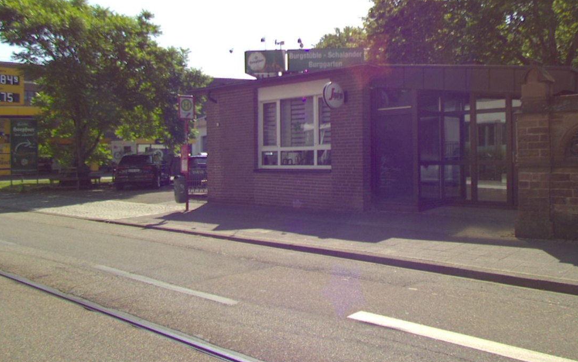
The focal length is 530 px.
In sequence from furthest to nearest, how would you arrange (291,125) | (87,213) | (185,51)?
(185,51) > (87,213) > (291,125)

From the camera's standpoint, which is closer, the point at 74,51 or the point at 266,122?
the point at 266,122

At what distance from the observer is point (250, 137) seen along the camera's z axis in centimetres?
1489

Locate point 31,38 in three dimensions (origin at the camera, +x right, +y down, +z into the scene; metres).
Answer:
(-9.95, -5.34, 20.26)

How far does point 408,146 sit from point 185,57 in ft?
58.5

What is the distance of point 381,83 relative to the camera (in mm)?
12225

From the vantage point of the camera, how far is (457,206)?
1235 cm

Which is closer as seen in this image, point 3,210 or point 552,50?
point 3,210

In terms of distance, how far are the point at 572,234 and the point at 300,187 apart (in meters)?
6.80

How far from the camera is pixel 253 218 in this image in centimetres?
1268

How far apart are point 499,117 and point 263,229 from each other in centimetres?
647

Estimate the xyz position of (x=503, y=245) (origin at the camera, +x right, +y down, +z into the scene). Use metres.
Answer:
(3.38, 0.98, 8.37)

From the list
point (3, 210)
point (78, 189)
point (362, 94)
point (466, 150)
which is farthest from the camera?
point (78, 189)

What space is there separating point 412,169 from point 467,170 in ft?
8.02

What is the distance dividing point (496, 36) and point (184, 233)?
47.8 feet

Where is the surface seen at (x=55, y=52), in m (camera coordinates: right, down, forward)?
(-10.13, -5.45, 22.84)

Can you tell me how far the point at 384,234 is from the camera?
9897 millimetres

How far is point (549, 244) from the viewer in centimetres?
833

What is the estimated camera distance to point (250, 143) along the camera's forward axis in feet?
49.0

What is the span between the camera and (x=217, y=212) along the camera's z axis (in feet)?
47.7

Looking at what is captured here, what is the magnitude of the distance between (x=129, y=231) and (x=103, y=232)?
548 mm

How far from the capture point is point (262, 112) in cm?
1497

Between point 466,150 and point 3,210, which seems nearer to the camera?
point 466,150
